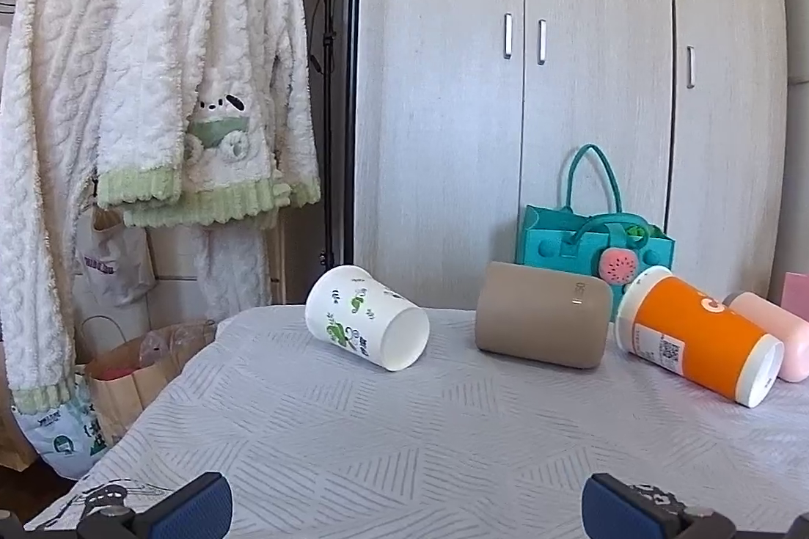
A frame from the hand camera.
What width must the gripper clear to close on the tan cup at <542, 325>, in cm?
7.5 centimetres
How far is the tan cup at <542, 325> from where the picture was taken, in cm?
41.6 centimetres
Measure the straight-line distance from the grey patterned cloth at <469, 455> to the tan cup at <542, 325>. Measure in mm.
152 millimetres
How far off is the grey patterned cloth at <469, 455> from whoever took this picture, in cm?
30.8 centimetres
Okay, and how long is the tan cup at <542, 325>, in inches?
4.2 inches
